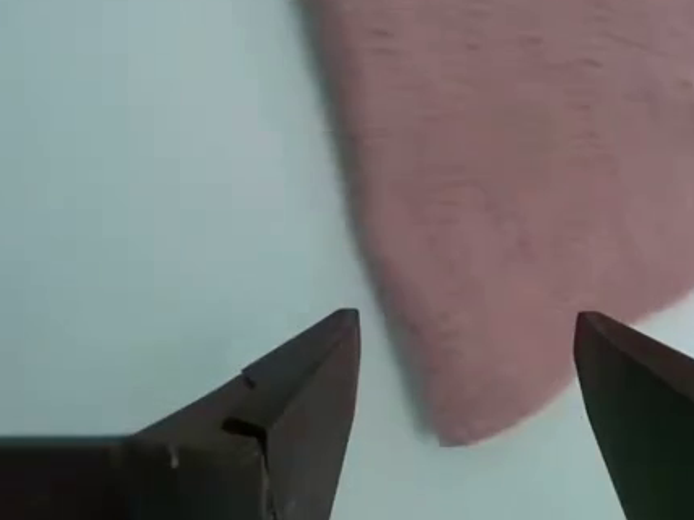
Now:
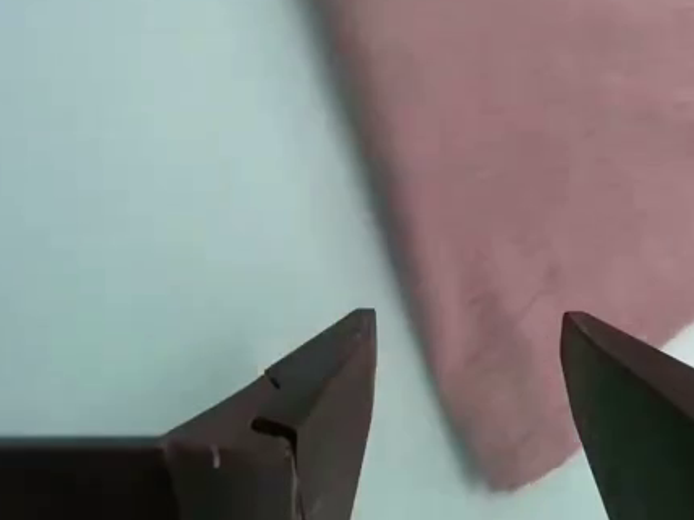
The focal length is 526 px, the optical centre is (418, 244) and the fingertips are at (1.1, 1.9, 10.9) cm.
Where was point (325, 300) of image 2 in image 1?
[294, 291]
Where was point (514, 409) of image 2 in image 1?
[475, 369]
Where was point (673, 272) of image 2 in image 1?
[659, 256]
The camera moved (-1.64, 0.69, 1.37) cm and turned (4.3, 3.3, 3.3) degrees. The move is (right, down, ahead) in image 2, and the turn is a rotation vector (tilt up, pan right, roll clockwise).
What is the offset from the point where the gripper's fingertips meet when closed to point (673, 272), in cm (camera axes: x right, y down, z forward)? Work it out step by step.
Match in image 1: (659, 256)
Lens distortion: small
Corrected for the turn = (659, 256) rotated by (-4.3, -3.3, -3.3) degrees = (625, 282)
Shift in x = 625 - 673 = -48 px
Pixels from centre = 625 - 418 = 207 px
Depth = (focal length × move right - pixels from centre × move ahead) / shift = (526 × (-1.64) - 207 × 1.37) / (-48) = (-862.64 - 283.59) / (-48) = -1146.23 / (-48) = 23.9 cm
Right of the camera = (x - centre x) × depth / focal length = (673 - 418) × 23.9 / 526 = 11.6 cm
Down from the camera = (y - centre y) × depth / focal length = (272 - 244) × 23.9 / 526 = 1.3 cm
Offset = (right, down, depth) - fingertips = (11.6, 1.3, 23.9) - (1.1, 1.9, 10.9) = (10.5, -0.6, 13.0) cm
Between the fingers? no
